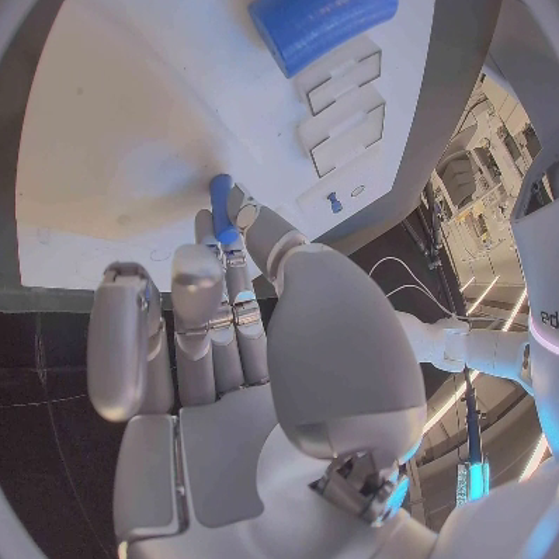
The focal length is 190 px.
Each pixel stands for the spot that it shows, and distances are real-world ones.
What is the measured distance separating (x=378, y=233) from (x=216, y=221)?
0.690m

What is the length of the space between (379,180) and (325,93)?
20.9cm

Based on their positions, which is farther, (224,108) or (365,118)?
(365,118)

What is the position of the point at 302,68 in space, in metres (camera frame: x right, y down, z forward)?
(0.010, -0.072, 0.061)

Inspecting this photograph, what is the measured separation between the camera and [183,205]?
0.456 feet

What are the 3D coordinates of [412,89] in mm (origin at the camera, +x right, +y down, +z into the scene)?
(125, -141, 117)

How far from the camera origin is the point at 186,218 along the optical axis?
0.505 feet

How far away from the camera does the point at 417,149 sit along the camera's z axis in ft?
0.727

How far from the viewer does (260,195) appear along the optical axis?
180 mm

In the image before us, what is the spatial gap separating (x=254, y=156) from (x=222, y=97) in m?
0.051

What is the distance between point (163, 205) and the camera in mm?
127

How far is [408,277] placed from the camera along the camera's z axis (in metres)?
0.683

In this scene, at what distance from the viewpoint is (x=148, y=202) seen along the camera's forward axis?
0.382ft

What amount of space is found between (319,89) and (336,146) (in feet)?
0.149

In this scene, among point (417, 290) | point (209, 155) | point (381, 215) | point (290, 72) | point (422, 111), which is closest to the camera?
point (290, 72)

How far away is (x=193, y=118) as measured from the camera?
87mm

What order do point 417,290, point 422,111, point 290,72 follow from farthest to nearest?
point 417,290, point 422,111, point 290,72

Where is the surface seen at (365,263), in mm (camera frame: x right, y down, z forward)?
(357, -52, 741)

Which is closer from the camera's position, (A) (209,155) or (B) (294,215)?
(A) (209,155)

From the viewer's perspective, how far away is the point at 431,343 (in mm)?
370

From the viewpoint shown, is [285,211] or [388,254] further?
[388,254]

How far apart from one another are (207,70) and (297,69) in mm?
46

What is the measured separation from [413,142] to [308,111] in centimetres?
20.2
